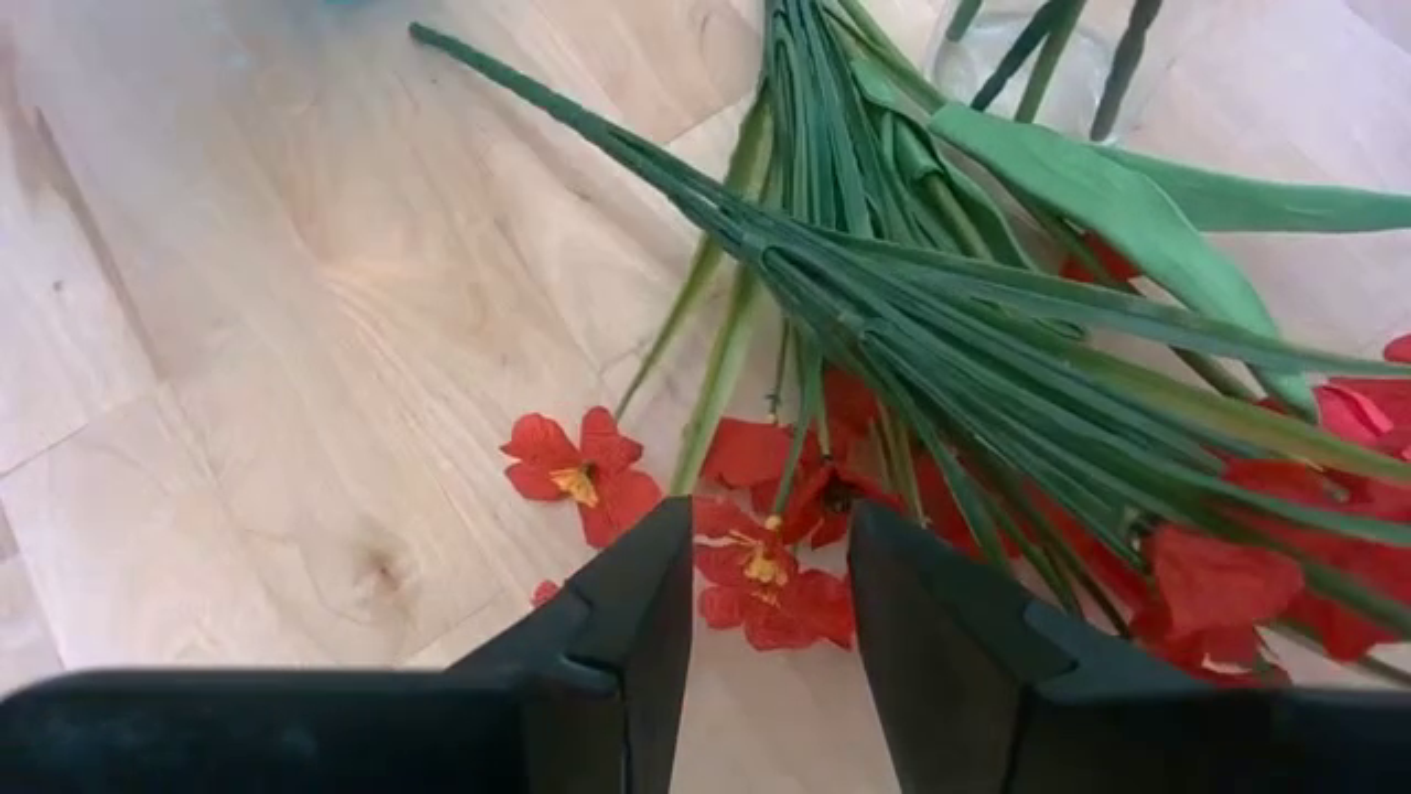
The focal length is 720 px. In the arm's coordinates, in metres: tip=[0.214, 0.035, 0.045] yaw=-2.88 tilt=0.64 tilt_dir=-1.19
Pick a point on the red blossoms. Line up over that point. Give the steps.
Red blossoms: pixel (759, 561)
Going straight down, the gripper lands at: (774, 548)
Error right in the image ~ -0.004 m
Error up in the image ~ -0.002 m
Image right, in the arm's axes = (cos(yaw), sin(yaw)) = (cos(-2.88), sin(-2.88)) = (-0.966, -0.259)
Image up, in the arm's axes = (-sin(yaw), cos(yaw)) = (0.259, -0.966)
Move = error right * image right + error up * image up = -0.004 * (-0.966, -0.259) + (-0.002) * (0.259, -0.966) = (0.003, 0.003) m
Goal = tip + move = (0.214, 0.035) + (0.003, 0.003) = (0.217, 0.038) m
Distance to move = sqrt(0.003**2 + 0.003**2) = 0.004 m
Lined up already (within 0.02 m)? 0.004 < 0.02, so yes
